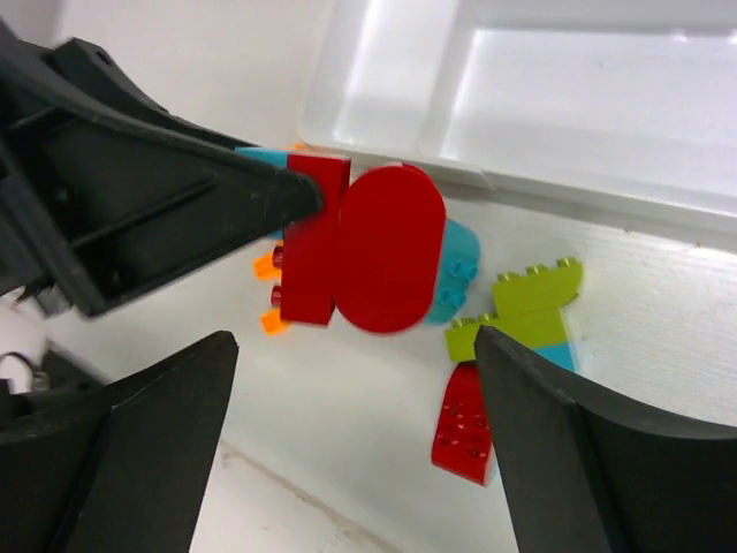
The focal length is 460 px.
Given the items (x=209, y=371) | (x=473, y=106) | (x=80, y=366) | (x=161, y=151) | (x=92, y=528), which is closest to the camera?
(x=92, y=528)

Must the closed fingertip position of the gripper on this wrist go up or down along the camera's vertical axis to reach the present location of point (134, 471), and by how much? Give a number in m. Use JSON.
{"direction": "down", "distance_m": 0.018}

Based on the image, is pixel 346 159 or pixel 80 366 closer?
pixel 346 159

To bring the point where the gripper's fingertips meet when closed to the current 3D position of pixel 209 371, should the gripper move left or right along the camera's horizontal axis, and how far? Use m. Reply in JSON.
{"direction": "left", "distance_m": 0.040}

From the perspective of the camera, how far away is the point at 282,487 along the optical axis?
1.109ft

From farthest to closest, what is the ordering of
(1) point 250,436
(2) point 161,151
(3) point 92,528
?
1. (1) point 250,436
2. (2) point 161,151
3. (3) point 92,528

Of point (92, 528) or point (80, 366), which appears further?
point (80, 366)

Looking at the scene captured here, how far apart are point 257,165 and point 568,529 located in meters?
0.133

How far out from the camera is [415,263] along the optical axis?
0.167m

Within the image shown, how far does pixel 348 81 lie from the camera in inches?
13.13

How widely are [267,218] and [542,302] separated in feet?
0.494

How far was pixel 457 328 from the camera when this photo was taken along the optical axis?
10.06 inches

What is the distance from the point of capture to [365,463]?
1.015 ft

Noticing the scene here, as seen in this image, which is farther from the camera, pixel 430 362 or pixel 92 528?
pixel 430 362

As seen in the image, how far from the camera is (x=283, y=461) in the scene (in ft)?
1.121

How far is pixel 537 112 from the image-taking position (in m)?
0.270

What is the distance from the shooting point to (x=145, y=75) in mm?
454

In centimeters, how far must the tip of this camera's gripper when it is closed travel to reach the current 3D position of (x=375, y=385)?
17.0

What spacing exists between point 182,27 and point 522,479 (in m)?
0.489

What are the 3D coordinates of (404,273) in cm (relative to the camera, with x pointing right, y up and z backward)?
(1.3, 0.2, -16.8)

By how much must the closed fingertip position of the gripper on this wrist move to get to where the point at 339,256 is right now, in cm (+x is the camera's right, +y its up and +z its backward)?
(-0.6, 2.8, -1.9)

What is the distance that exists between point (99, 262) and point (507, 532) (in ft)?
0.839

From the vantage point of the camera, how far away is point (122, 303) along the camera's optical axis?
0.494 ft

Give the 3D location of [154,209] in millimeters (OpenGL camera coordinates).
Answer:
(-72, 24, -151)

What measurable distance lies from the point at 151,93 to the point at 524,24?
1.176 feet

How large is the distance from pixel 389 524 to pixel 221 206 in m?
0.243

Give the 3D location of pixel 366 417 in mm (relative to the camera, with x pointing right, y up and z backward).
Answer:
(-3, -94, -312)
